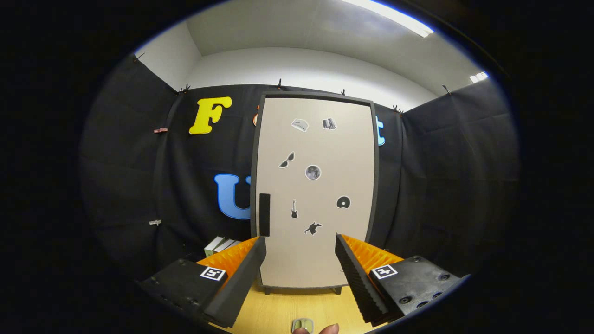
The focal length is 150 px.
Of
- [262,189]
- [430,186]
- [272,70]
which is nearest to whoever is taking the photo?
[262,189]

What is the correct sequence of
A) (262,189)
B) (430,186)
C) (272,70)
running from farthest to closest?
(272,70) > (430,186) > (262,189)

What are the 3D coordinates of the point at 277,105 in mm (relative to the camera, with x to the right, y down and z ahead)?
(-70, -234, 411)

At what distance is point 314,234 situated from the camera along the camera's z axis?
41.6cm

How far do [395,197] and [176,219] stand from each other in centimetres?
156.4

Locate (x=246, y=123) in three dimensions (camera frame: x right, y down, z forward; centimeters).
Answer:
(-33.4, -35.4, 85.4)

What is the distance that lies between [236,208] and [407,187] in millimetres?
1130

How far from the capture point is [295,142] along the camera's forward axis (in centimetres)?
41.7

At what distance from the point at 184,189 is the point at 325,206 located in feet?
2.962

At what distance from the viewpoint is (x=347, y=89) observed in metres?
1.021

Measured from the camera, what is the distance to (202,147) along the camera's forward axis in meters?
0.811

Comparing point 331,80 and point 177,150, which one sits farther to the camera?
point 331,80

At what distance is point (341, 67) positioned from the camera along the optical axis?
1.045 meters

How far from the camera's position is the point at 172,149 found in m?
0.755

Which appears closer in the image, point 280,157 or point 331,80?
point 280,157

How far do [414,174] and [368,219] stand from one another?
68.4 cm

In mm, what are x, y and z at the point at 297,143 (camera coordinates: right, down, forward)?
(-8, -96, 417)

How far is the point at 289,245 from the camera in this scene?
414 millimetres

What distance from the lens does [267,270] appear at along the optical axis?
415mm

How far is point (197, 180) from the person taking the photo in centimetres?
80.5

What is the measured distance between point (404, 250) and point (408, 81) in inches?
84.84

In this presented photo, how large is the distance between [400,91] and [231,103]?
1.659 m

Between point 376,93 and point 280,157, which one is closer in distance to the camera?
point 280,157
